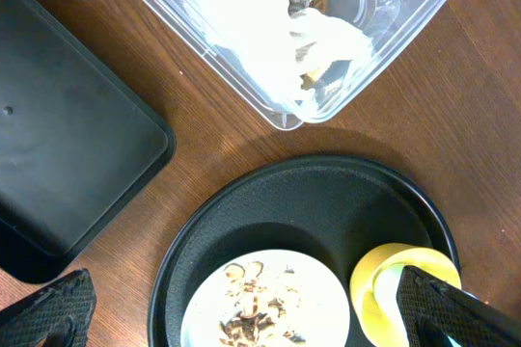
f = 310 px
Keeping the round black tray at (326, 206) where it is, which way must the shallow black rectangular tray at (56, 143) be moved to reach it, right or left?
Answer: right
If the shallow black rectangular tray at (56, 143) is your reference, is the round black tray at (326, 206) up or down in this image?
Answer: down
